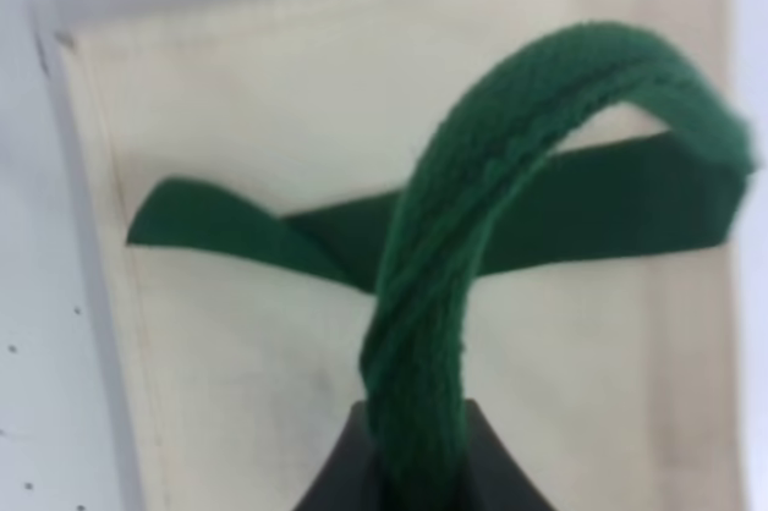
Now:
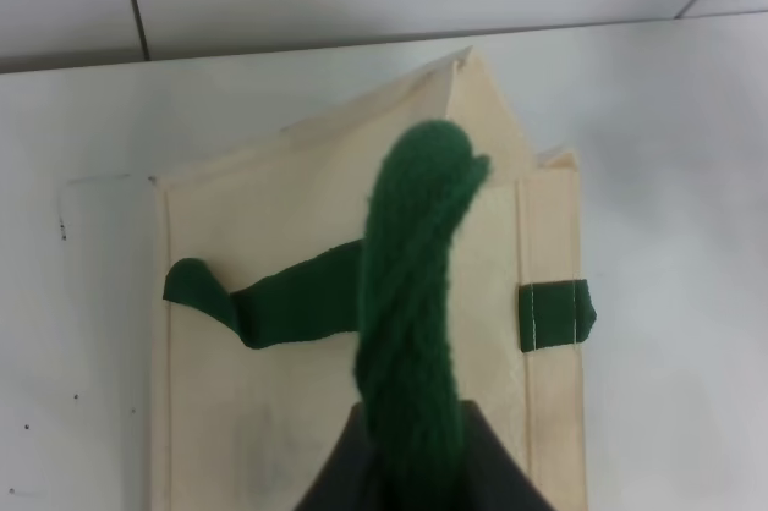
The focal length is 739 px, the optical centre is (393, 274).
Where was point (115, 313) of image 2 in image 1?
[130, 183]
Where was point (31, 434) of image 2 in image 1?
[18, 353]
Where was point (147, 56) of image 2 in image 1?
out of view
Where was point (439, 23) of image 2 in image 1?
out of view
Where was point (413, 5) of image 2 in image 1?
out of view
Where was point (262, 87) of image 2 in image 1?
out of view
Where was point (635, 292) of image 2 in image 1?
out of view
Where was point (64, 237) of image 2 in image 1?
[48, 58]
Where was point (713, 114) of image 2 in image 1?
out of view
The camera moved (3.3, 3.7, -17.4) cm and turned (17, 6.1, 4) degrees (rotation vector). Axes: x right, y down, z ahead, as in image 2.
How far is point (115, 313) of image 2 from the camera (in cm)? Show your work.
In image 1: (130, 183)
Lens distortion: small
Corrected for the turn = (130, 183) rotated by (-17, -6.1, -4) degrees = (35, 428)
Parallax in y = 428 - 313 = 115 px
Pixels from centre = 428 - 274 = 154 px
Depth = (focal length * move down - pixels from centre * move ahead) / parallax = (739 * 3.7 - 154 * (-17.4)) / 115 = (2734.3 - (-2679.6)) / 115 = 5413.9 / 115 = 47.1 cm
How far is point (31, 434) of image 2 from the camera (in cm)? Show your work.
In image 1: (18, 353)
Lens distortion: small
Corrected for the turn = (18, 353) rotated by (-17, -6.1, -4) degrees = (-112, 638)
Parallax in y = 638 - 434 = 204 px
Pixels from centre = 638 - 274 = 364 px
Depth = (focal length * move down - pixels from centre * move ahead) / parallax = (739 * 3.7 - 364 * (-17.4)) / 204 = (2734.3 - (-6333.6)) / 204 = 9067.9 / 204 = 44.5 cm
